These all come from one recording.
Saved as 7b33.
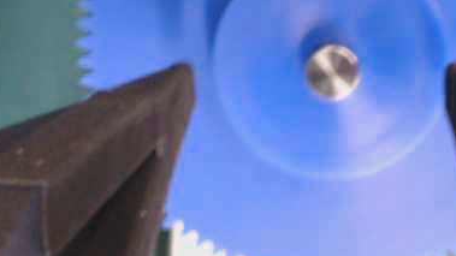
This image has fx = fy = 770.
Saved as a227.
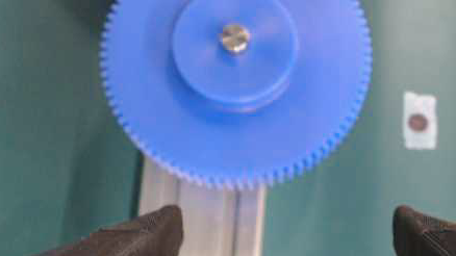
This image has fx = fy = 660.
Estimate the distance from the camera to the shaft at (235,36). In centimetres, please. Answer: 28.7
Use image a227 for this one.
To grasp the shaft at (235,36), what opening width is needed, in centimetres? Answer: 1.2
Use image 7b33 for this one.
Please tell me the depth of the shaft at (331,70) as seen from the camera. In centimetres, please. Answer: 17.3
